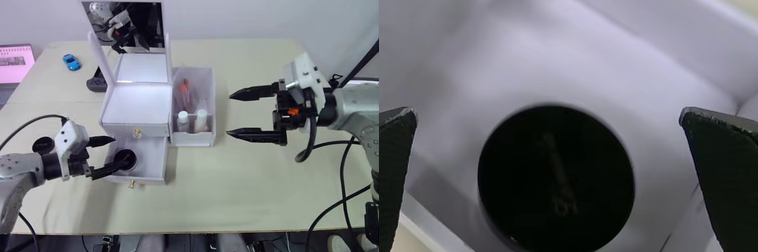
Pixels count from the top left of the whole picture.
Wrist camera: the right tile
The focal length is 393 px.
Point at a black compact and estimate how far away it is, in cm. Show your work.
Pixel: (554, 180)
Edges: (478, 182), (633, 182)
Apparent size = 633 - 478 = 155 px
True size ≈ 4.9 cm
Distance = focal length × true size / apparent size = 393 × 4.9 / 155 = 12.4 cm
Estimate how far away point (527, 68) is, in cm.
18.7
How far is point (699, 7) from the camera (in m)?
0.166
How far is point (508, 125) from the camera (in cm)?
12.8
